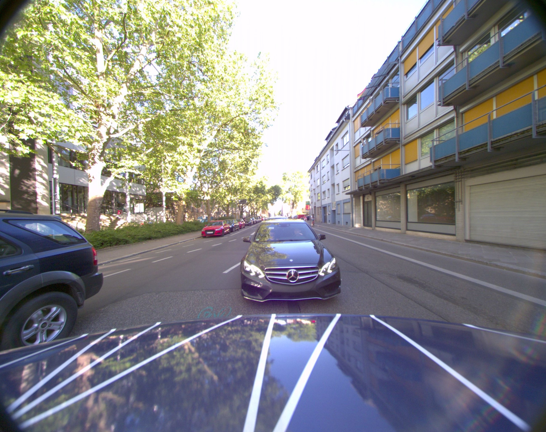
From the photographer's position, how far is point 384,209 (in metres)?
16.8

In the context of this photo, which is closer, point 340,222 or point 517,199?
point 517,199

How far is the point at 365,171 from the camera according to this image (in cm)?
1852

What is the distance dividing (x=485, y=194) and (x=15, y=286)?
1312 centimetres

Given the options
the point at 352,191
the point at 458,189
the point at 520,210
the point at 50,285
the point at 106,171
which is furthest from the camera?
the point at 352,191

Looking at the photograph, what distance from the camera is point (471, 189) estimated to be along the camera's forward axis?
858cm

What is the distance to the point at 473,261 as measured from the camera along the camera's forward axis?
6438 mm

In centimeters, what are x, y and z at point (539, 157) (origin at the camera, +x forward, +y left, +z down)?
(626, -867, -198)

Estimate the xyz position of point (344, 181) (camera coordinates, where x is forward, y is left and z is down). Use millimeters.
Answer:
(24245, -8912, -4645)

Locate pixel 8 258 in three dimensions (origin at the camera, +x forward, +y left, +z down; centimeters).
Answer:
(212, 294, 44)

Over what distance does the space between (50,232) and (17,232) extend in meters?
0.33

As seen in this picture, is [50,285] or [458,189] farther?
[458,189]

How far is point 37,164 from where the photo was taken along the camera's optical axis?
1350 cm

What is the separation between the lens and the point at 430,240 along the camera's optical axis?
1077 centimetres

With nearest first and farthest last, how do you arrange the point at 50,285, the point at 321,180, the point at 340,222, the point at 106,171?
the point at 50,285
the point at 106,171
the point at 340,222
the point at 321,180

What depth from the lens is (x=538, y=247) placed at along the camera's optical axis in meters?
6.41

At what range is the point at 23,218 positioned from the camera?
41.6ft

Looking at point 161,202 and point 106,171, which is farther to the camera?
point 161,202

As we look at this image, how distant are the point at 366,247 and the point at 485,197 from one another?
5.08m

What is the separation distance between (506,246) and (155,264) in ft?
44.5

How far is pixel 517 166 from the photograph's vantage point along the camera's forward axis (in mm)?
6787

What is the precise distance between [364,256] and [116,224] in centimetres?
2185

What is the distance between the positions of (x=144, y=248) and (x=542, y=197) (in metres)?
17.1
